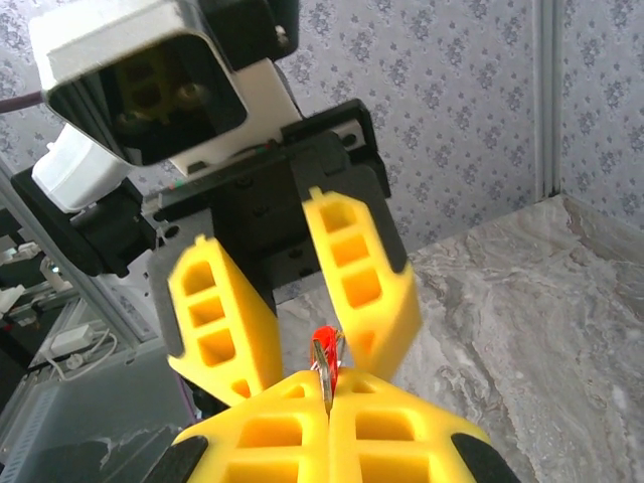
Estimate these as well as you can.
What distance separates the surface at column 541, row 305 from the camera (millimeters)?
642 mm.
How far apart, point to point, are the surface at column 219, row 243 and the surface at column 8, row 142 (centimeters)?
74.5 cm.
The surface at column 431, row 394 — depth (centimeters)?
57.4 cm.
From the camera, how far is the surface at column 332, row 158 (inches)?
5.5 in.
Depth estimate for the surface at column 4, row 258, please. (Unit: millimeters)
1153 mm.
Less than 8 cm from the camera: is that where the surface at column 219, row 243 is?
No.
